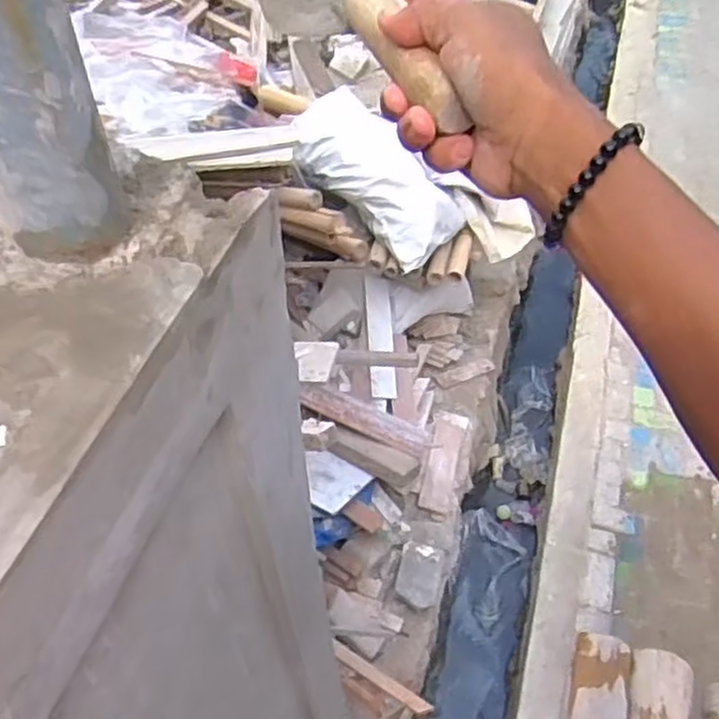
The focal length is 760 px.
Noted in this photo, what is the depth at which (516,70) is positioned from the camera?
34.2 cm

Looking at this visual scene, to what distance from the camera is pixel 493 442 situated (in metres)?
2.738

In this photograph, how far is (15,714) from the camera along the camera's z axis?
1.150 ft

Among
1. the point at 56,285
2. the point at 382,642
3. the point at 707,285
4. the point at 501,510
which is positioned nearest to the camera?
the point at 707,285

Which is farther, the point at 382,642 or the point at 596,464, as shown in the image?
the point at 596,464

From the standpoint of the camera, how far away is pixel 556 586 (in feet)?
7.170

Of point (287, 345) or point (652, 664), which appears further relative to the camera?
point (652, 664)

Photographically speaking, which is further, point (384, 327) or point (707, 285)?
point (384, 327)

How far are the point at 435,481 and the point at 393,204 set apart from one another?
85.5 cm

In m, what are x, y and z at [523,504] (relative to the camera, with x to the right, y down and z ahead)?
(0.597, 0.529, 2.704)

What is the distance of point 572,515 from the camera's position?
2.310m

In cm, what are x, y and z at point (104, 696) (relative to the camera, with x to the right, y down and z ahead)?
(-15.5, 20.7, 45.9)

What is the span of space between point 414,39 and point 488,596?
2336 mm

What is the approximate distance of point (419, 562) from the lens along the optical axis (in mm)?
2148

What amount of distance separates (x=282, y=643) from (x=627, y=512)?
179.0 centimetres

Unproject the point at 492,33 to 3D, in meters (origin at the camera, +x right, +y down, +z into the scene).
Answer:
(0.059, -0.143, 0.343)

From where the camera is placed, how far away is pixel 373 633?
1985 millimetres

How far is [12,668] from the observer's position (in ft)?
1.135

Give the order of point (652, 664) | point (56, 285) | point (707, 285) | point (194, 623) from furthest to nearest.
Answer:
point (652, 664)
point (194, 623)
point (56, 285)
point (707, 285)

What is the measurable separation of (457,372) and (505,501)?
50.3cm

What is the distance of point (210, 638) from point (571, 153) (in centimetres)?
46.9

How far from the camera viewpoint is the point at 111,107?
8.188ft

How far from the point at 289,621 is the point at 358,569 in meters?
1.376
